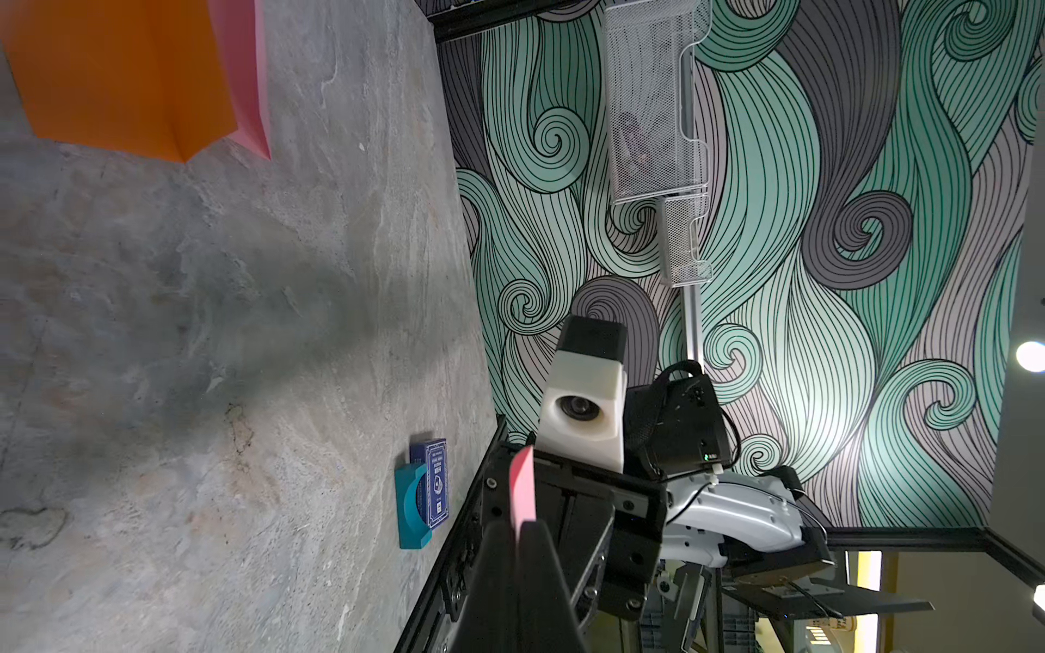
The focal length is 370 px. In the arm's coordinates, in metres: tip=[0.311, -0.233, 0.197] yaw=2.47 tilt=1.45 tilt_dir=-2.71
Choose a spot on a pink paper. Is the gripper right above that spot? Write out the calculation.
Pink paper: pixel (520, 472)
Where the gripper would land: (24, 564)
Offset right in the image ≈ 0.002 m
Offset up in the image ≈ 0.017 m
Image right, in the arm's axes = (cos(yaw), sin(yaw)) = (cos(2.47), sin(2.47)) = (-0.783, 0.622)
Image up, in the arm's axes = (-sin(yaw), cos(yaw)) = (-0.622, -0.783)
Move = offset right × image right + offset up × image up = 0.002 × (-0.783, 0.622) + 0.017 × (-0.622, -0.783) = (-0.012, -0.012) m
Target = tip + move = (0.311, -0.233) + (-0.012, -0.012) = (0.299, -0.245) m
Length of the move = √((-0.012)² + (-0.012)²) = 0.017 m
Lined up (within 0.02 m)? 0.017 < 0.02, so yes
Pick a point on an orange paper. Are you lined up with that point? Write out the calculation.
Orange paper: pixel (117, 71)
Where the gripper would land: (24, 564)
Offset right in the image ≈ -0.083 m (as if seen from straight overhead; perspective puts the point's pixel right of the landing spot)
Offset up in the image ≈ 0.192 m
Image right, in the arm's axes = (cos(yaw), sin(yaw)) = (cos(2.47), sin(2.47)) = (-0.783, 0.622)
Image up, in the arm's axes = (-sin(yaw), cos(yaw)) = (-0.622, -0.783)
Move = offset right × image right + offset up × image up = -0.083 × (-0.783, 0.622) + 0.192 × (-0.622, -0.783) = (-0.054, -0.202) m
Target = tip + move = (0.311, -0.233) + (-0.054, -0.202) = (0.257, -0.435) m
Length of the move = √((-0.054)² + (-0.202)²) = 0.209 m
Lined up (within 0.02 m)? 0.209 ≥ 0.02, so no
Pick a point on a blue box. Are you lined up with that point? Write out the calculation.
Blue box: pixel (426, 452)
Where the gripper would land: (24, 564)
Offset right in the image ≈ 0.268 m
Offset up in the image ≈ 0.126 m
Image right, in the arm's axes = (cos(yaw), sin(yaw)) = (cos(2.47), sin(2.47)) = (-0.783, 0.622)
Image up, in the arm's axes = (-sin(yaw), cos(yaw)) = (-0.622, -0.783)
Move = offset right × image right + offset up × image up = 0.268 × (-0.783, 0.622) + 0.126 × (-0.622, -0.783) = (-0.288, 0.068) m
Target = tip + move = (0.311, -0.233) + (-0.288, 0.068) = (0.023, -0.165) m
Length of the move = √((-0.288)² + 0.068²) = 0.296 m
Lined up (within 0.02 m)? 0.296 ≥ 0.02, so no
